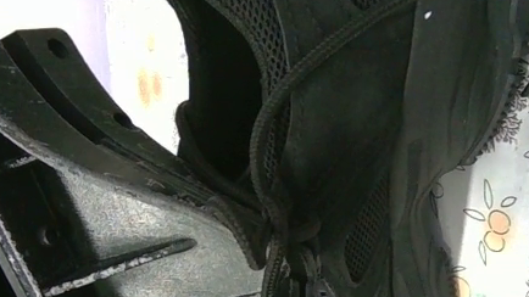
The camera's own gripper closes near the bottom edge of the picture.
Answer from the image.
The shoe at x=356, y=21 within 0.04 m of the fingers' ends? no
